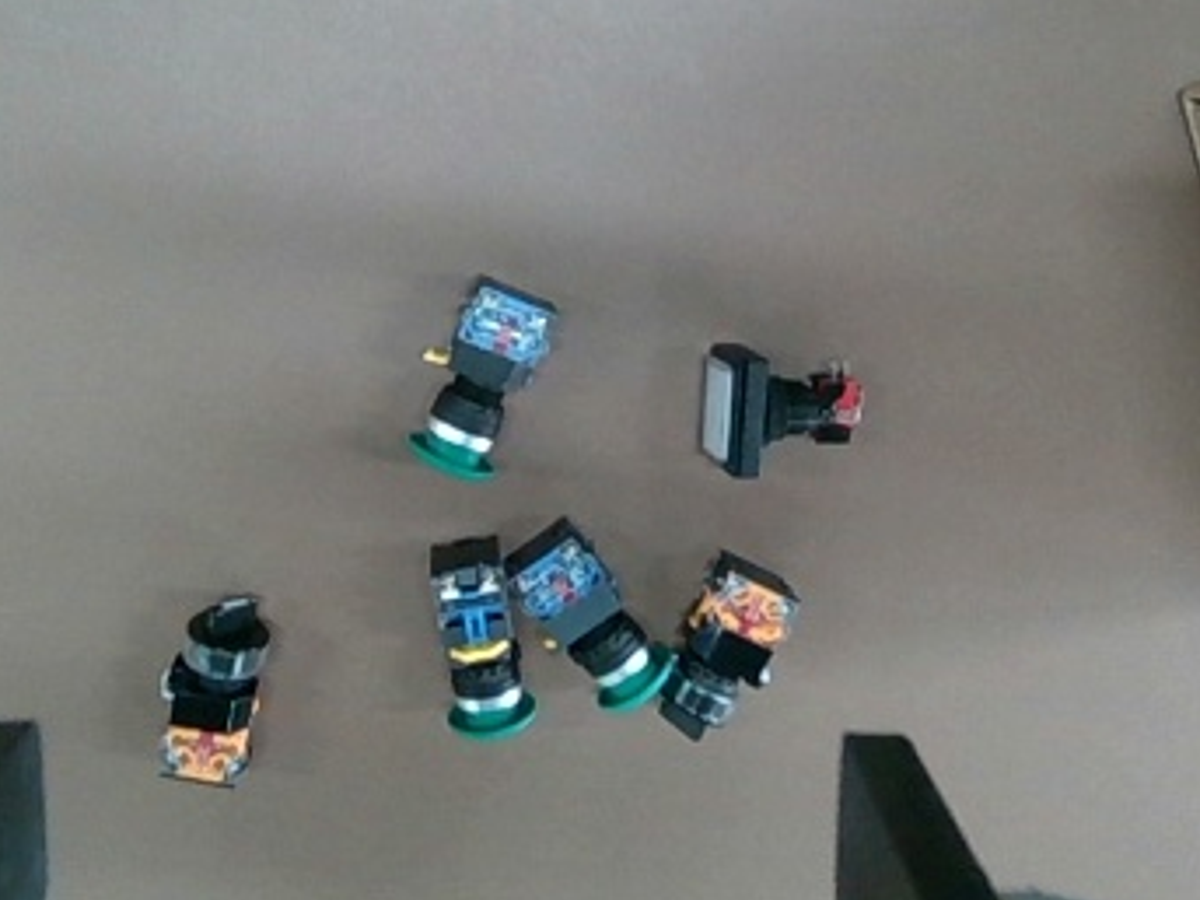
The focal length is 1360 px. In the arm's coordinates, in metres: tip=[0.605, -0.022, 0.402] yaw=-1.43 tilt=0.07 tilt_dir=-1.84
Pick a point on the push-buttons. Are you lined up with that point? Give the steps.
Push-buttons: at (537, 541)
Going straight down, the gripper lands at: (444, 273)
Error right in the picture ~ 0.037 m
Error up in the picture ~ -0.116 m
Picture right, in the arm's axes = (cos(yaw), sin(yaw)) = (cos(-1.43), sin(-1.43)) = (0.140, -0.990)
Picture up, in the arm's axes = (-sin(yaw), cos(yaw)) = (0.990, 0.140)
Move = error right * picture right + error up * picture up = 0.037 * (0.140, -0.990) + (-0.116) * (0.990, 0.140) = (-0.110, -0.053) m
Target = tip + move = (0.605, -0.022) + (-0.110, -0.053) = (0.495, -0.075) m
Distance to move = sqrt((-0.110)**2 + (-0.053)**2) = 0.122 m
Lined up (within 0.02 m)? 0.122 >= 0.02, so no
